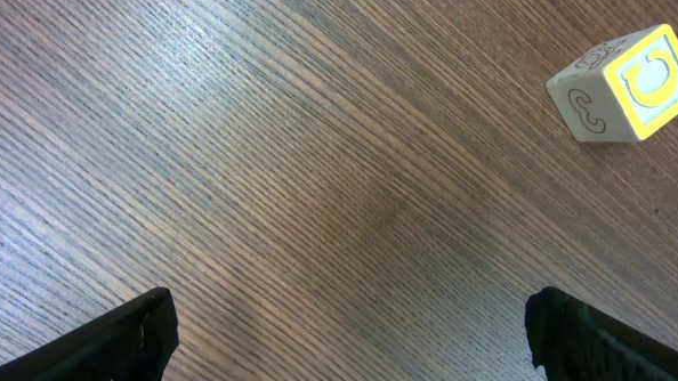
In this camera frame, the fingers aim at the numbered cube near (627,86) once they move up.
The approach depth from the fingertips to the numbered cube near (627,86) is about 6 cm.
To grasp the numbered cube near (627,86), the jaws have to slide right.
